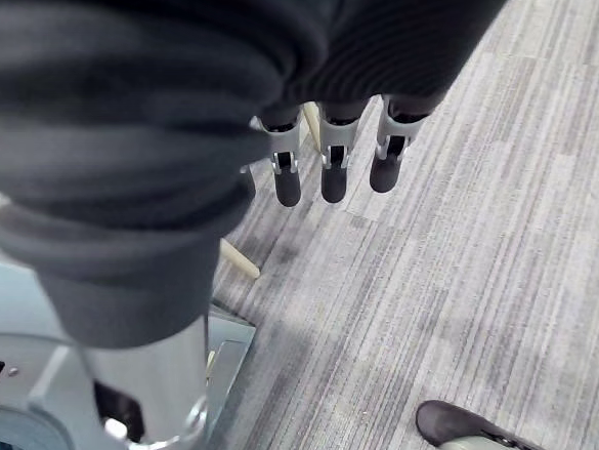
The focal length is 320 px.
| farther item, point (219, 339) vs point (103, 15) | Point (219, 339) |
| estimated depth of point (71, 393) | 0.265 m |
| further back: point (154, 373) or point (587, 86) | Point (587, 86) |
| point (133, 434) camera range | 0.067 m |
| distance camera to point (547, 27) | 0.773 m |
